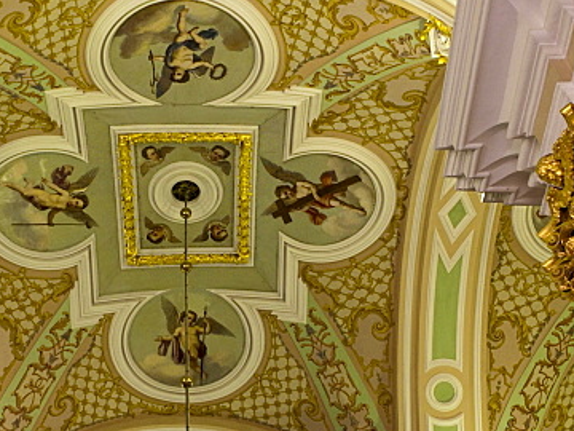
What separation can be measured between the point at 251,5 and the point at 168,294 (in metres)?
2.88

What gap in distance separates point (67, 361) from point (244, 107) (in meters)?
2.57

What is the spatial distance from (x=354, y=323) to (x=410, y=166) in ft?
4.60

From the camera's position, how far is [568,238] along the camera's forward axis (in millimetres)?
5340

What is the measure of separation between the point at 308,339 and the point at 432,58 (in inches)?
111

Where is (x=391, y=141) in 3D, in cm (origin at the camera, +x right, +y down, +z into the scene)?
(73, -52, 947)

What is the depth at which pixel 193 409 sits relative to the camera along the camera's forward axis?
10869 mm

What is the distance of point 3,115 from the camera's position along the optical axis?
9.12 m

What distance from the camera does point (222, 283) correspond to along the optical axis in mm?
10415

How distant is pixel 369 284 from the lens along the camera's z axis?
10.2 metres

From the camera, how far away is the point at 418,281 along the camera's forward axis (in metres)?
9.95

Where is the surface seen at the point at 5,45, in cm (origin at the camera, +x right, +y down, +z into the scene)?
(-182, -110, 848)

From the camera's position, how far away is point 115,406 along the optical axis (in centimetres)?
1067

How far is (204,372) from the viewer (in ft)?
35.3

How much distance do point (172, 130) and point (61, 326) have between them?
189 centimetres

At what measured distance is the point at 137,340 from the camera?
10.5 metres

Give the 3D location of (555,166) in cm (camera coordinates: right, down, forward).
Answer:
(106, -20, 539)

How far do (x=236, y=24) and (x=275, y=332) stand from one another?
2868 mm
